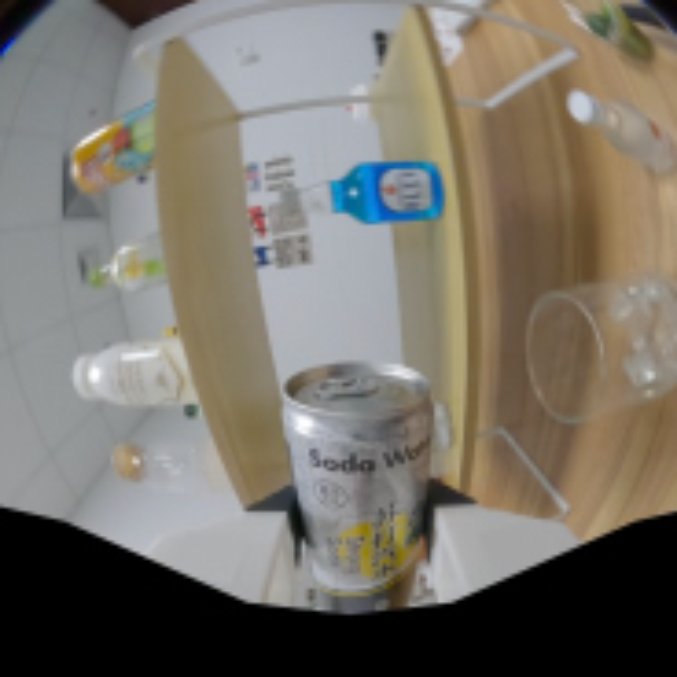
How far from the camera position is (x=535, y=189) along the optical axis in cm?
27.6

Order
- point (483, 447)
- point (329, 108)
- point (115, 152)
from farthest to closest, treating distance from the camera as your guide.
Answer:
1. point (329, 108)
2. point (483, 447)
3. point (115, 152)

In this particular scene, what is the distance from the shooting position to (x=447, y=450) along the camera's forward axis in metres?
0.24

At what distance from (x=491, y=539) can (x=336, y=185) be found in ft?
0.63

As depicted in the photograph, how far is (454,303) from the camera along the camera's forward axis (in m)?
0.19

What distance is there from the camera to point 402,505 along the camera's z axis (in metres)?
0.10

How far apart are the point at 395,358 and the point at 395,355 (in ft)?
0.09

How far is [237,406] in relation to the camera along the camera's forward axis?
23.5 cm

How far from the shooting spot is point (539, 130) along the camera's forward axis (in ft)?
0.76

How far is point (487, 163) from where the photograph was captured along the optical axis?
0.36 meters

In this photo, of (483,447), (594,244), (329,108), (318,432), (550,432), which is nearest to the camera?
(318,432)

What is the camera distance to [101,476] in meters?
1.38

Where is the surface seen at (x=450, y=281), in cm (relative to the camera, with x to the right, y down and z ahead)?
(7.1, -3.6, 19.4)

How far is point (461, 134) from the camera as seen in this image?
0.15m

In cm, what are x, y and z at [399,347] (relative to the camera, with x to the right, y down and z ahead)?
(40.6, 6.4, 213.2)

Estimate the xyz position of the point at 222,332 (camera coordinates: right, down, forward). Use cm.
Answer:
(-8.5, -0.3, 22.5)

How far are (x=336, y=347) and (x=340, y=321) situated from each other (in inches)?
6.94

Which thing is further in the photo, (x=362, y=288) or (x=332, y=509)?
(x=362, y=288)

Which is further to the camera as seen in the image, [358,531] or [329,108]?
[329,108]

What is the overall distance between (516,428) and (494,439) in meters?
0.09

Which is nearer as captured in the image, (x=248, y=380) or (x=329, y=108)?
(x=248, y=380)

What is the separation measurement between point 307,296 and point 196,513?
1413 millimetres

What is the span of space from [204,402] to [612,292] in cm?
23.2
